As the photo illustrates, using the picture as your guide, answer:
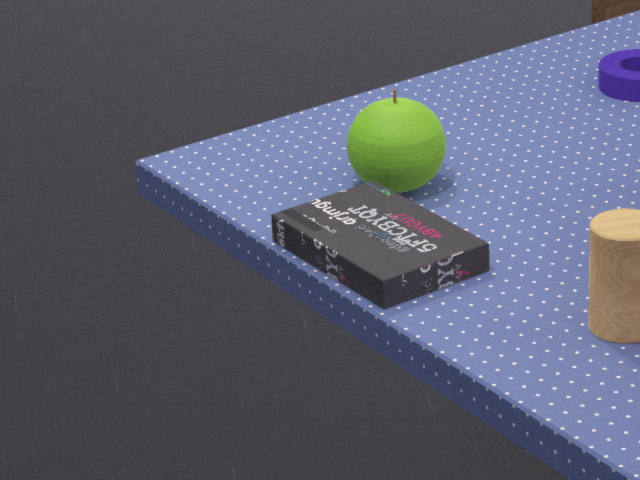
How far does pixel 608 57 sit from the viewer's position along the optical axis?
1.789 metres

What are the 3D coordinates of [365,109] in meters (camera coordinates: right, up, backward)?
(0.033, 0.094, -1.608)

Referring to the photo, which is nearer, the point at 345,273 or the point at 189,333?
the point at 345,273

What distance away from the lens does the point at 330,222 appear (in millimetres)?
1531

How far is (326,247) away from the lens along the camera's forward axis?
1.498 meters

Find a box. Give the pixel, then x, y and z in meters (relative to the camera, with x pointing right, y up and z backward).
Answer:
[380, 244], at (0.040, -0.003, -1.497)

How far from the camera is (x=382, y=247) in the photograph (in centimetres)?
149.3

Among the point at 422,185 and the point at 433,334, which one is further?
the point at 422,185

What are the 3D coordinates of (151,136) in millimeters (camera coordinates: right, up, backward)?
(-305, 187, -4060)

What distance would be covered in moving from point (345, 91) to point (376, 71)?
112mm

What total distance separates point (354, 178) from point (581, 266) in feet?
0.712

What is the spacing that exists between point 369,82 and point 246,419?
125.1 cm

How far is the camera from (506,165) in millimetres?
1656

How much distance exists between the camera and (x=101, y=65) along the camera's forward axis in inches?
172.75

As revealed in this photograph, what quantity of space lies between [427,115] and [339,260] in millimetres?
163

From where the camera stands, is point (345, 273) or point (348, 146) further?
point (348, 146)

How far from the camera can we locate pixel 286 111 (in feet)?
13.575

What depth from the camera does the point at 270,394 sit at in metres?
3.201
